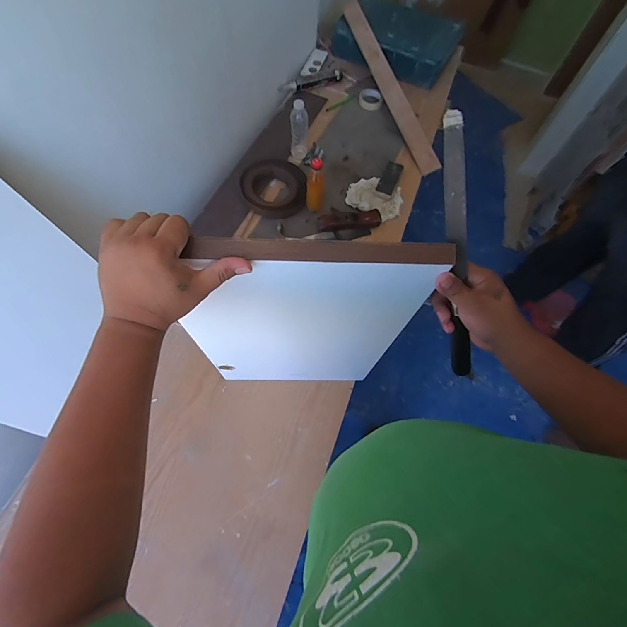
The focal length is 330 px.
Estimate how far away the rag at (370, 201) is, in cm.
110.1
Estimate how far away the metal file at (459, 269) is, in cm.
38.2
